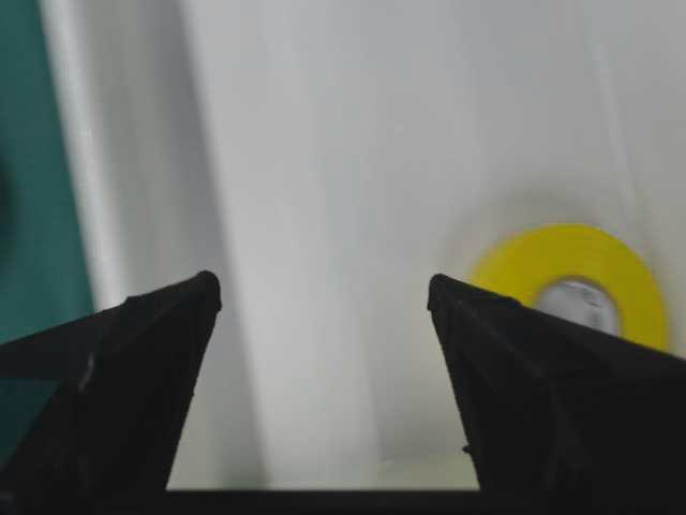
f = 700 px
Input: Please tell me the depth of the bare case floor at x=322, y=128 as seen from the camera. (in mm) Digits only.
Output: 256
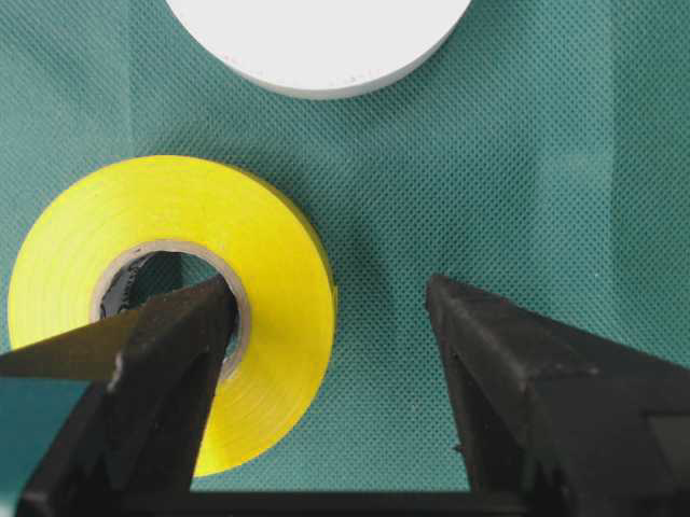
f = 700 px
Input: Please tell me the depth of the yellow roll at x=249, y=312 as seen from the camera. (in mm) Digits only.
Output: 155
